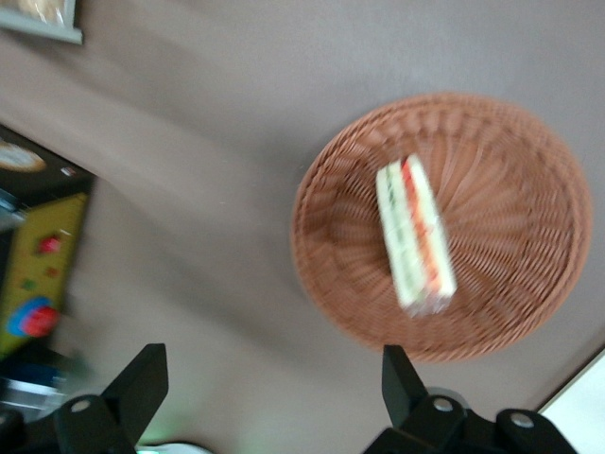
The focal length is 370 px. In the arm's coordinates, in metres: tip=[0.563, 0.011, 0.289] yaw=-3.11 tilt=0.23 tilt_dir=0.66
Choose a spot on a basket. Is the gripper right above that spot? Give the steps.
Basket: at (331, 218)
Where the gripper would land: (337, 206)
Offset right in the image: about -0.006 m
Offset up in the image: about -0.014 m
Image right, in the arm's axes = (cos(yaw), sin(yaw)) = (cos(-3.11), sin(-3.11)) = (-1.000, -0.032)
Image up, in the arm's axes = (-sin(yaw), cos(yaw)) = (0.032, -1.000)
Move = offset right * image right + offset up * image up = -0.006 * (-1.000, -0.032) + (-0.014) * (0.032, -1.000) = (0.006, 0.014) m
New position = tip + move = (0.563, 0.011) + (0.006, 0.014) = (0.569, 0.025) m
Length of the move = sqrt(0.006^2 + 0.014^2) = 0.015 m
Lined up (within 0.02 m)? 0.015 < 0.02, so yes
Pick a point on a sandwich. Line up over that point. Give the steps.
Sandwich: at (416, 236)
Where the gripper would land: (337, 206)
Offset right in the image: about 0.081 m
Offset up in the image: about -0.008 m
Image right, in the arm's axes = (cos(yaw), sin(yaw)) = (cos(-3.11), sin(-3.11)) = (-1.000, -0.032)
Image up, in the arm's axes = (-sin(yaw), cos(yaw)) = (0.032, -1.000)
Move = offset right * image right + offset up * image up = 0.081 * (-1.000, -0.032) + (-0.008) * (0.032, -1.000) = (-0.081, 0.005) m
New position = tip + move = (0.563, 0.011) + (-0.081, 0.005) = (0.482, 0.016) m
Length of the move = sqrt((-0.081)^2 + 0.005^2) = 0.081 m
Already lined up (within 0.02 m)? 0.081 >= 0.02, so no
